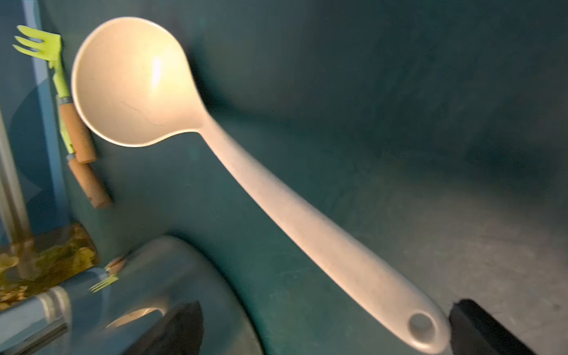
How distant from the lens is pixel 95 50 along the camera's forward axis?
0.200m

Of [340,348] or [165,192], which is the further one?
[165,192]

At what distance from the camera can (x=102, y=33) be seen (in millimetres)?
197

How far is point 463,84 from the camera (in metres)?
0.110

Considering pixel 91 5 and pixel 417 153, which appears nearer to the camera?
pixel 417 153

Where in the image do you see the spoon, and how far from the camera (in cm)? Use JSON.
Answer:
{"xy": [310, 240], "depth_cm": 12.4}

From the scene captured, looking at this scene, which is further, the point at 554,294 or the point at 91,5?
the point at 91,5

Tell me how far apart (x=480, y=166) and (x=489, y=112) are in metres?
0.023

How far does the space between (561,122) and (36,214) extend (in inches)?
32.16

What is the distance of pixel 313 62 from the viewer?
0.157 meters

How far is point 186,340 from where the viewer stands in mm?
101

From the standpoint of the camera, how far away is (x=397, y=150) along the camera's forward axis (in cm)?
13.7

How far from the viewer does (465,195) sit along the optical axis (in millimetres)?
120

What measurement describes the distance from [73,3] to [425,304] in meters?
0.453

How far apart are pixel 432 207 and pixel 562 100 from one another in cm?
6.6

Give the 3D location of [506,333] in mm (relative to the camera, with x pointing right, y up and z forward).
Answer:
(58, -38, 64)

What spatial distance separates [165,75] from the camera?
8.43 inches

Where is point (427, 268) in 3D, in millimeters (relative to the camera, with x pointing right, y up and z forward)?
(81, -47, 143)
